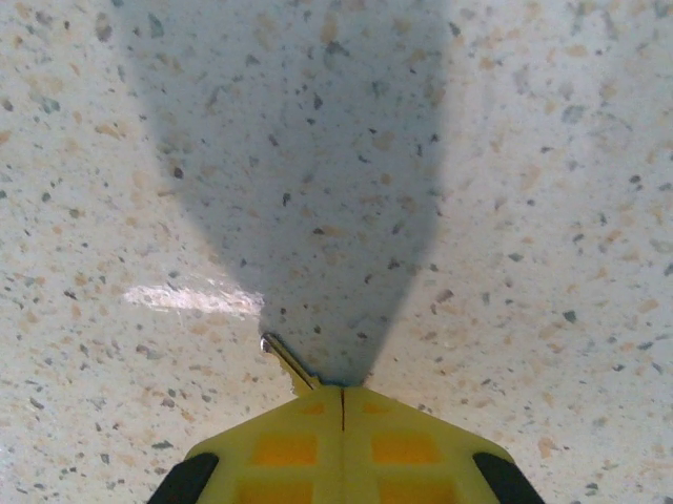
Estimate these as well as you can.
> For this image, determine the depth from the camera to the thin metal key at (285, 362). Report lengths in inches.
about 3.7 in
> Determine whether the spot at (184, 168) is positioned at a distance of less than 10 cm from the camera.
yes
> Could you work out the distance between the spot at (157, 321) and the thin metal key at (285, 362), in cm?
about 3.1 cm
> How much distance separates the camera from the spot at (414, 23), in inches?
about 2.7 in
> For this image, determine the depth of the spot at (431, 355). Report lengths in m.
about 0.091 m
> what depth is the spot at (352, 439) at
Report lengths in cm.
about 6.8 cm
